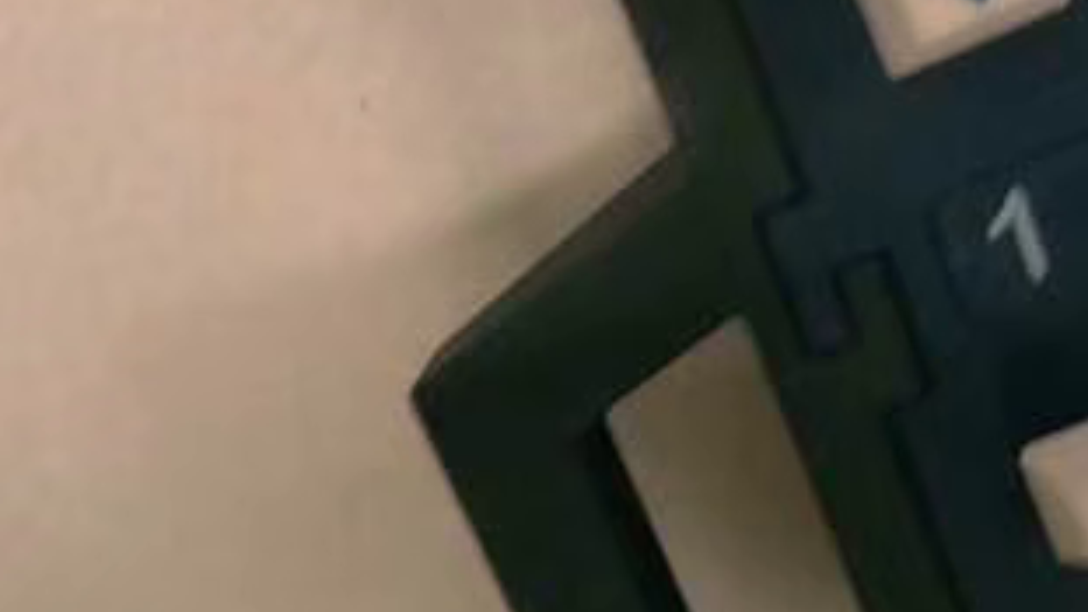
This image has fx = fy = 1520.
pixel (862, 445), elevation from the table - 8.7 cm
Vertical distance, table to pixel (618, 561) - 8.6 cm
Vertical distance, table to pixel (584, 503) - 8.7 cm
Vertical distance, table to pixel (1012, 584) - 8.7 cm
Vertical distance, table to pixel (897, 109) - 8.7 cm
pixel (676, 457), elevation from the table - 0.0 cm
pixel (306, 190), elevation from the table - 0.0 cm
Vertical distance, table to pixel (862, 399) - 8.7 cm
